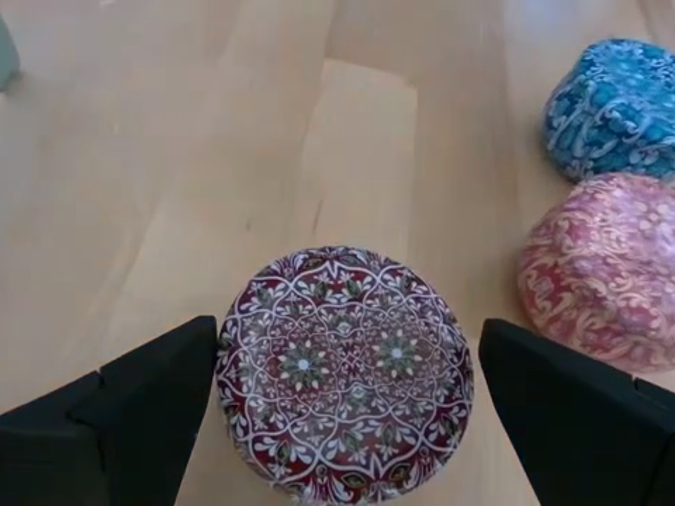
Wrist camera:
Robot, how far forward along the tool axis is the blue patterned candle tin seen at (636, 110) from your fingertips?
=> about 0.082 m
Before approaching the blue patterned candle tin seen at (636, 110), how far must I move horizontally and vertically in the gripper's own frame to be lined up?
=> 0.114 m right; 0.050 m up
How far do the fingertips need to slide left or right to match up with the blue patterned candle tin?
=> 0.114 m right
